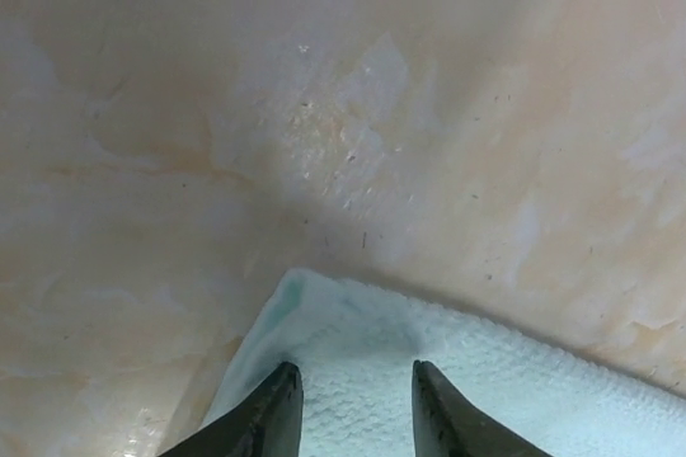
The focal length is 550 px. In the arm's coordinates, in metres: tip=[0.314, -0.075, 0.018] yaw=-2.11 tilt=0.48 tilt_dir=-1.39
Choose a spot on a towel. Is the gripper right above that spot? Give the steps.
Towel: at (343, 326)
Going straight down, the gripper lands at: (342, 355)
Error right in the image ≈ 0.000 m
Error up in the image ≈ 0.009 m
Image right, in the arm's axes = (cos(yaw), sin(yaw)) = (cos(-2.11), sin(-2.11)) = (-0.513, -0.858)
Image up, in the arm's axes = (-sin(yaw), cos(yaw)) = (0.858, -0.513)
Move = error right × image right + error up × image up = 0.000 × (-0.513, -0.858) + 0.009 × (0.858, -0.513) = (0.008, -0.005) m
Target = tip + move = (0.314, -0.075) + (0.008, -0.005) = (0.322, -0.080) m
Distance to move = √(0.008² + (-0.005)²) = 0.009 m
Lined up (within 0.02 m)? 0.009 < 0.02, so yes
